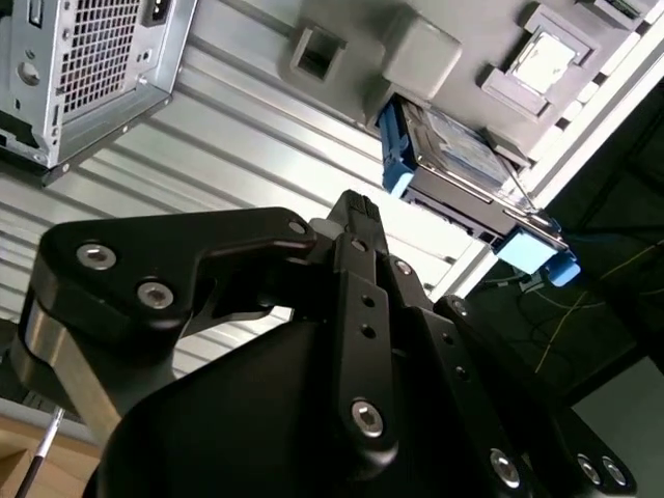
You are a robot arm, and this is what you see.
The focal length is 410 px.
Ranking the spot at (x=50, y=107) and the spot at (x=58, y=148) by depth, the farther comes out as the spot at (x=58, y=148).
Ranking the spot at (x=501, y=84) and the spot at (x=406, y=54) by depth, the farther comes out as the spot at (x=501, y=84).
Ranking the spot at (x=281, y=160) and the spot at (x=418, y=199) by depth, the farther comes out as the spot at (x=281, y=160).
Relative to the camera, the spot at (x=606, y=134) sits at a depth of 34 centimeters.
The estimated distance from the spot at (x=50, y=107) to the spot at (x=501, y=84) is 29 centimeters.
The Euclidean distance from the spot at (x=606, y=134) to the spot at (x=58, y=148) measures 40 centimeters.
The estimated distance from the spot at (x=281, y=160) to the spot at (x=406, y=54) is 20 centimeters.
